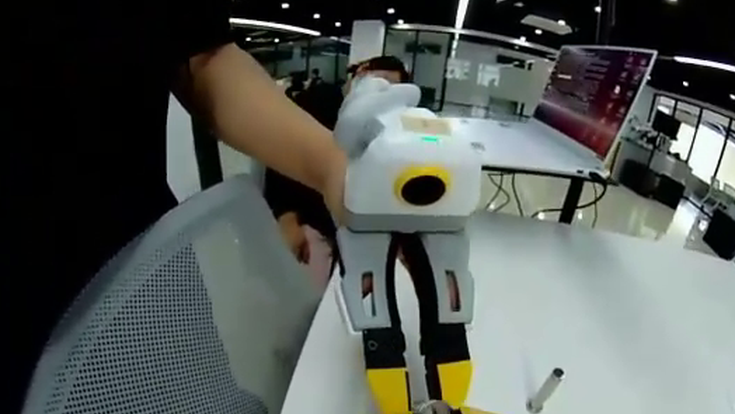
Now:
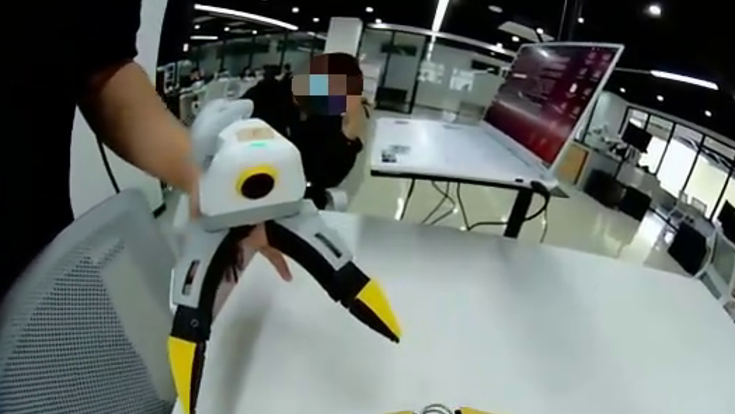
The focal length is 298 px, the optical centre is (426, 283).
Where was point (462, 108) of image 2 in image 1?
[491, 103]
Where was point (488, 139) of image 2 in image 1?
[541, 135]
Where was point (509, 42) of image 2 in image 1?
[533, 35]
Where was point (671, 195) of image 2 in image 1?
[703, 182]
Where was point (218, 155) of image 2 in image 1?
[375, 142]
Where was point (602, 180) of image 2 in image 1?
[636, 169]
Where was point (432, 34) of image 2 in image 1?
[455, 31]
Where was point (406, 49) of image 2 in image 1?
[430, 48]
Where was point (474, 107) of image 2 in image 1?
[503, 102]
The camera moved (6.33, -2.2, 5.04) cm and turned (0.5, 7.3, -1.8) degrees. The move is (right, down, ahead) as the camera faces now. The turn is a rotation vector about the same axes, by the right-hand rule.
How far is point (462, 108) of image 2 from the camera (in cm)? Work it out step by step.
In image 1: (491, 103)
Lens distortion: too large to triangulate
Estimated depth ≈ 452.8 cm
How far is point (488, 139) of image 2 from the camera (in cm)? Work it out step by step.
In image 1: (541, 135)
Lens distortion: too large to triangulate
Estimated depth ≈ 51.3 cm
